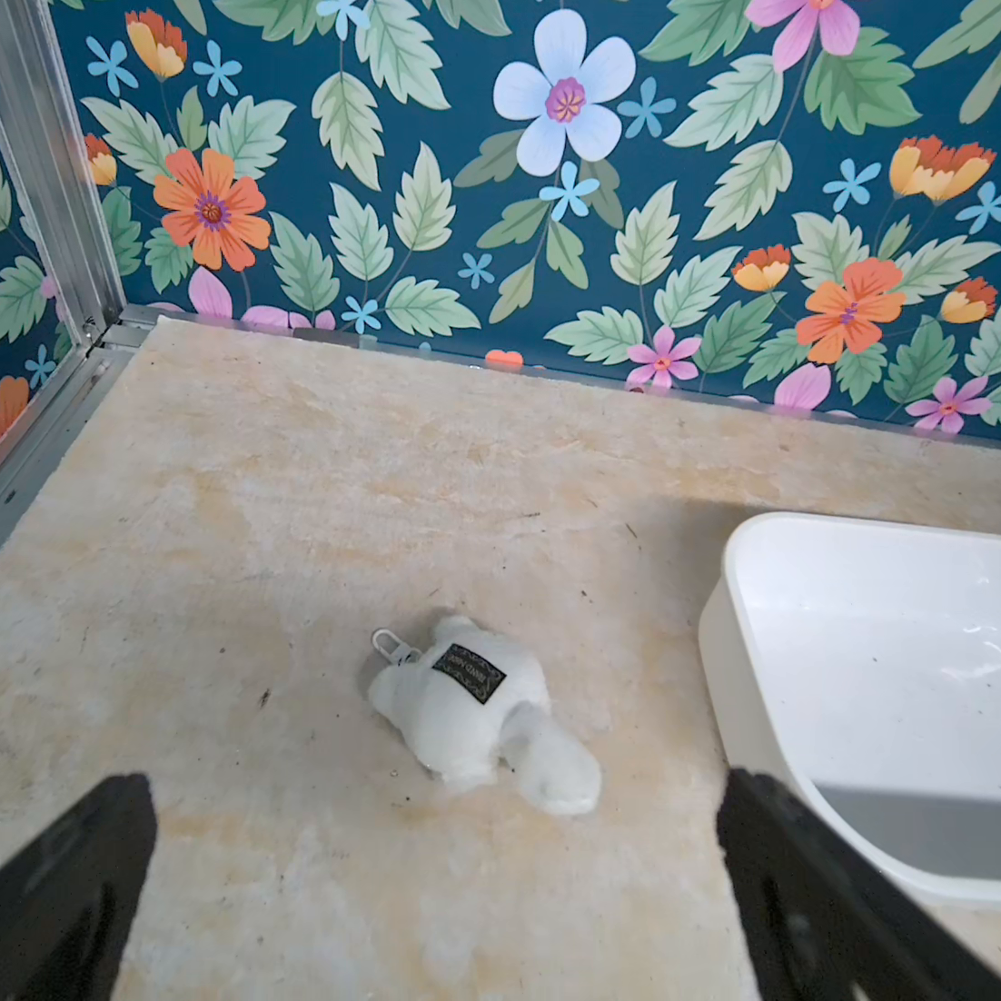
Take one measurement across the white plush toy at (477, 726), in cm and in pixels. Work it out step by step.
Physical size ~ 6.4 cm
Edges: (427, 770), (543, 669)
Apparent size = sqrt((543 - 427)**2 + (770 - 669)**2) = 154 px
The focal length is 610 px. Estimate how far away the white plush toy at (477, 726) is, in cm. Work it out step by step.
Distance = focal length * physical size / apparent size = 610 * 6.4 / 154 = 25.4 cm
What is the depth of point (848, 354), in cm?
48.3
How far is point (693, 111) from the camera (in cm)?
38.8
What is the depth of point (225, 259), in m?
0.48
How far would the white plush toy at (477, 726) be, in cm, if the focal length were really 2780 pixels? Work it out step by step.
Distance = focal length * physical size / apparent size = 2780 * 6.4 / 154 = 115.5 cm
